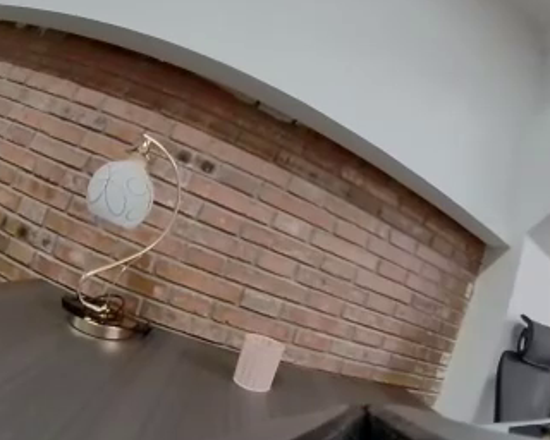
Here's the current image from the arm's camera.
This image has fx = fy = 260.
Find the distance between point (208, 201) and the camera.
Answer: 0.751 meters.
What's nearer the camera in this picture, point (521, 140) or point (473, 337)?
Answer: Point (473, 337).
Is point (531, 289) out past 0.5 meters from the camera?
Answer: Yep.
Give the 3D distance separating point (531, 289) and point (473, 337).
Answer: 0.318 meters.
